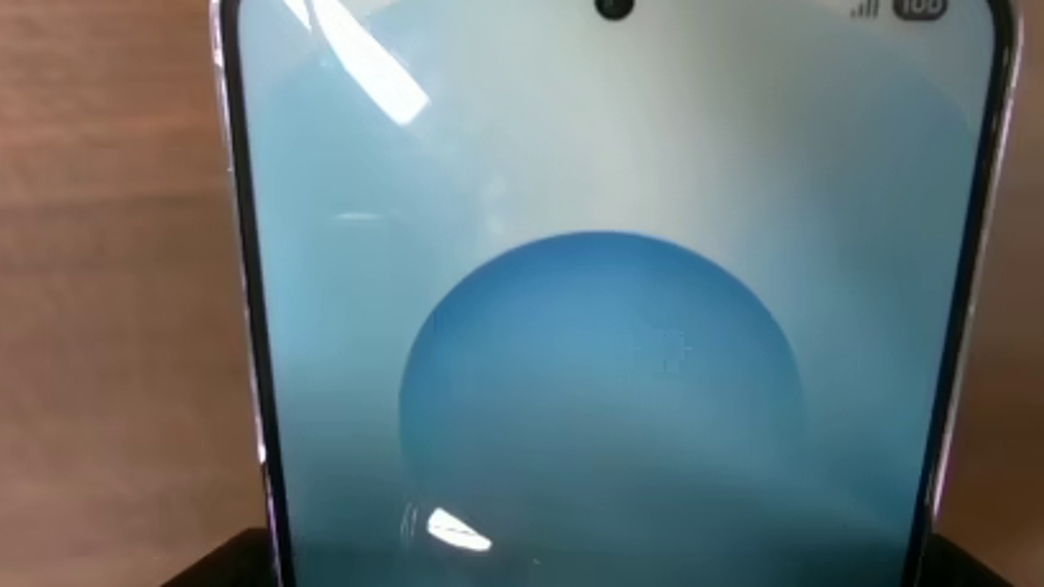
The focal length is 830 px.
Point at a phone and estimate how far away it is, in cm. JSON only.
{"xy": [613, 149], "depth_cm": 7.7}
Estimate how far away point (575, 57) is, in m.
0.074
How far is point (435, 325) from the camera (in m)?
0.082
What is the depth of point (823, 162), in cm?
7.7
